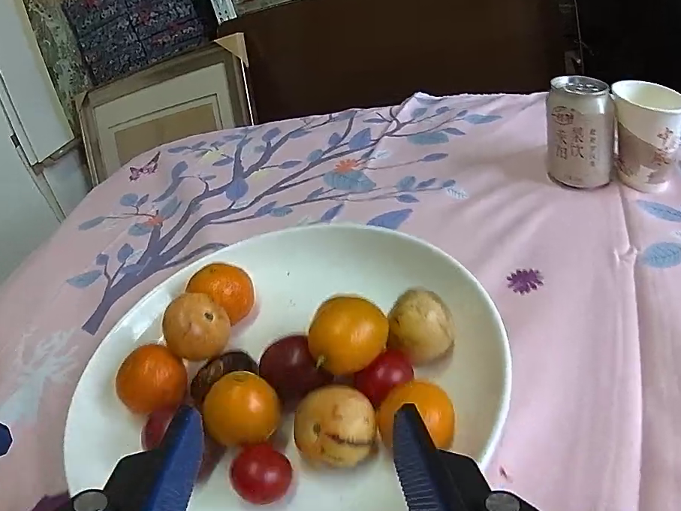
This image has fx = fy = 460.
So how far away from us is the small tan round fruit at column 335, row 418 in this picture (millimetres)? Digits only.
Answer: 202
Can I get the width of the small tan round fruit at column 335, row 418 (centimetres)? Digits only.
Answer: 3.9
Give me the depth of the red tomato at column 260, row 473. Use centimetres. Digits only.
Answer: 20.1
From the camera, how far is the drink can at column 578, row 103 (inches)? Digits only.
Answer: 11.9
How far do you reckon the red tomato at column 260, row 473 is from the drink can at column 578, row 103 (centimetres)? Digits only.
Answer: 35.7
